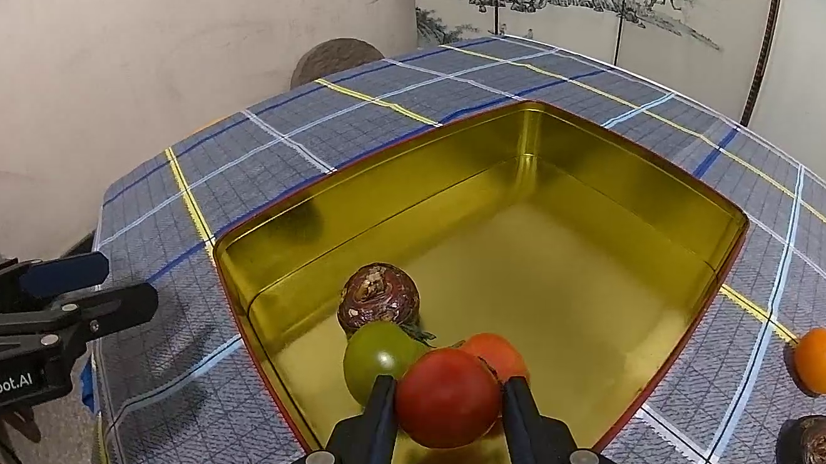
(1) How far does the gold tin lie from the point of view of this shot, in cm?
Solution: 22.2
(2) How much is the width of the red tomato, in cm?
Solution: 3.0
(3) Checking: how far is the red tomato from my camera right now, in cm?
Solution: 10.2
